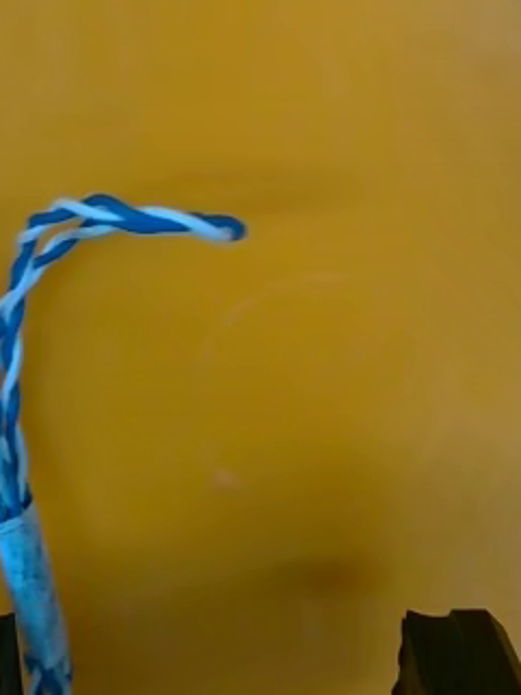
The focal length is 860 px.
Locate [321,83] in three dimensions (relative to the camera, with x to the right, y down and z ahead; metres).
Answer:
(0.007, -0.030, 0.095)

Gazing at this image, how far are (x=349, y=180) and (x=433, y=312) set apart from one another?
0.066 ft

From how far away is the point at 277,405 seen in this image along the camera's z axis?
0.11 metres

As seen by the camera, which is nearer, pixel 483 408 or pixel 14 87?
pixel 14 87

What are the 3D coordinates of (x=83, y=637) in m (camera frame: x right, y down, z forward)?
(-0.024, 0.039, 0.120)

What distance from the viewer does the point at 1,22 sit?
9.0cm

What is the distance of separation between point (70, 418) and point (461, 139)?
0.06 m

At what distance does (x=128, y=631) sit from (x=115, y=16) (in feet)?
0.26

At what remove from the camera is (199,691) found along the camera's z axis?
0.13 meters

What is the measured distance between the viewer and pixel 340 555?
0.12 m

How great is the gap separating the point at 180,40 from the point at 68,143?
0.058 ft

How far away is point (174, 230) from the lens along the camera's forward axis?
0.319 feet

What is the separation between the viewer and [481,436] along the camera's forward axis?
4.52 inches

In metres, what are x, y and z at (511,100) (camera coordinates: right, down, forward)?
(0.029, -0.029, 0.099)

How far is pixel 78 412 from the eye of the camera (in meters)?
0.11

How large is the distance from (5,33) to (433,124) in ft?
0.17

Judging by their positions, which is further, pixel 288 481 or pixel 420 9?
pixel 288 481

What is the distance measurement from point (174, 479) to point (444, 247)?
0.04 meters

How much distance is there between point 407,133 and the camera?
0.10m

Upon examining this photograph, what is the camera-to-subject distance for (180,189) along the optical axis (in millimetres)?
98
